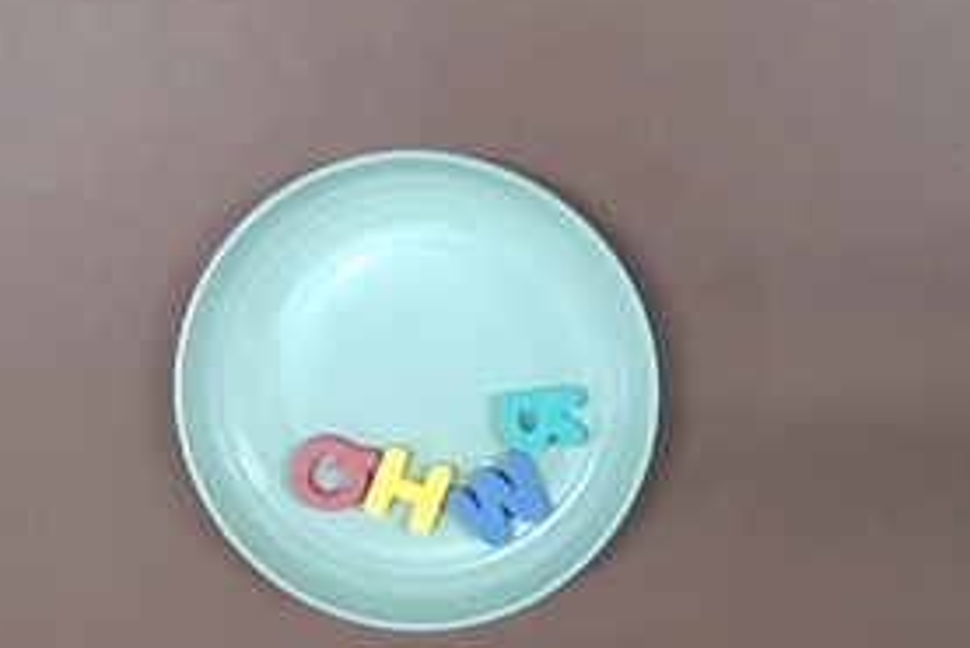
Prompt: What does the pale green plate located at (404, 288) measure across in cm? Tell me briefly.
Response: 19.8 centimeters, roughly.

